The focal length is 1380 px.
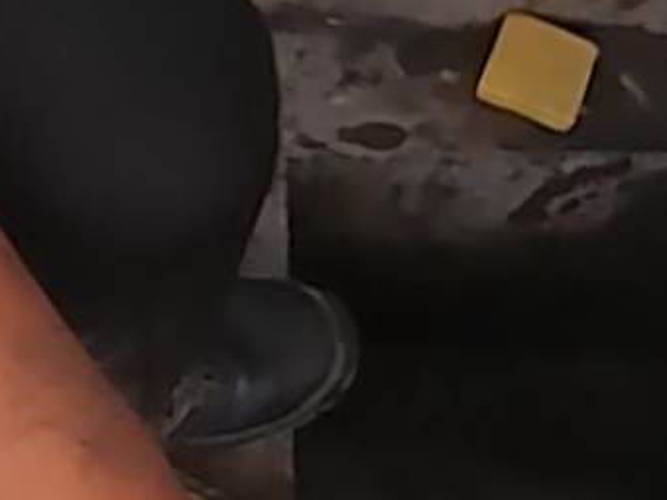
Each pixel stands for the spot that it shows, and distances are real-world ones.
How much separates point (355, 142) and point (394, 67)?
2.94 inches

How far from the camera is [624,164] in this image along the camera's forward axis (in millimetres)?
1054

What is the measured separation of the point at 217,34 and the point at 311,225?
0.770 metres

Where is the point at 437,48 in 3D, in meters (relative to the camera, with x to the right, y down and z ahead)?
(0.081, -0.157, 1.068)

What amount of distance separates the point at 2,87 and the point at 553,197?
723 mm

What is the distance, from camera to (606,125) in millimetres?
1050

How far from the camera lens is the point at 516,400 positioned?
1.516 m

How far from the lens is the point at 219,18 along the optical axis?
1.447 feet

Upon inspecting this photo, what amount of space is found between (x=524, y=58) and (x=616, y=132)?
0.096 metres

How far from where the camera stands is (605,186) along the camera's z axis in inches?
42.57

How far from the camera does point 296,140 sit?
102.2cm

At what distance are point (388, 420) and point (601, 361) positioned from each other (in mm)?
243

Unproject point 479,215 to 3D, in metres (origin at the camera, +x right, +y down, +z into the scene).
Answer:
(0.119, -0.028, 1.121)

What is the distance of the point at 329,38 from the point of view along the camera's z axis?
1.055 m

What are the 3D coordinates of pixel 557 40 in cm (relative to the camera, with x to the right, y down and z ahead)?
(16.8, -15.7, 102.7)

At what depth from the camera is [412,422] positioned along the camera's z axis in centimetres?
150.6

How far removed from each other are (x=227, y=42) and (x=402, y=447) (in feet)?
3.585

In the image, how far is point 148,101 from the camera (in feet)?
1.429
